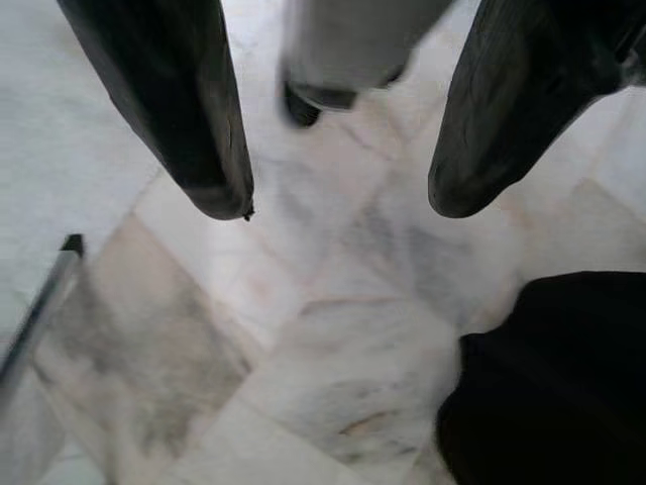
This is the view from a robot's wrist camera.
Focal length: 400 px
Query: i need the depth for point (470, 334)
[inches] Answer in a sentence.
Result: The estimated depth of point (470, 334) from the camera is 26.5 inches.
Query: Does the gap between the lens and point (297, 359) exceed 39 inches? Reply YES or NO.
Result: NO
Query: Find how much deeper point (100, 356) is than point (177, 172) in this image. [inches] Answer in a sentence.
Result: From the camera, point (100, 356) is more distant than point (177, 172) by 22.1 inches.
Query: What's the z-distance of point (458, 341) from the camera (inches)? Answer in a sentence.
Result: Looking through the camera, point (458, 341) is about 26.6 inches away.
Query: Looking at this photo, what's the depth of point (284, 421) (inches)? Answer in a sentence.
Result: Measured from the camera, point (284, 421) is 26.5 inches away.
